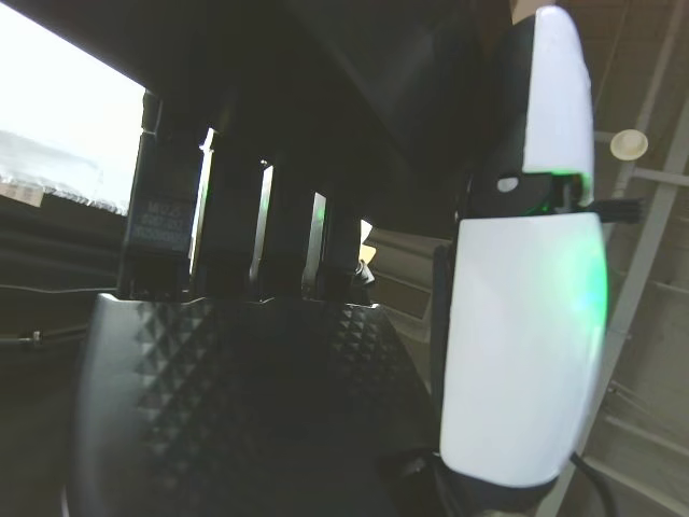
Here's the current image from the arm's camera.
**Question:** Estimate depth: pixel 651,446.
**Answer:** In camera coordinates, pixel 651,446 has a depth of 2.05 m.

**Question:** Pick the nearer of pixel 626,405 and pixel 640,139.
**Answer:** In the comparison between pixel 626,405 and pixel 640,139, the closer to the camera is pixel 640,139.

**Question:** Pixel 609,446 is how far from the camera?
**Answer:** The camera is separated from pixel 609,446 by 2.17 m.

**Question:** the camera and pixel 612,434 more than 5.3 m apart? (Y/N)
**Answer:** N.

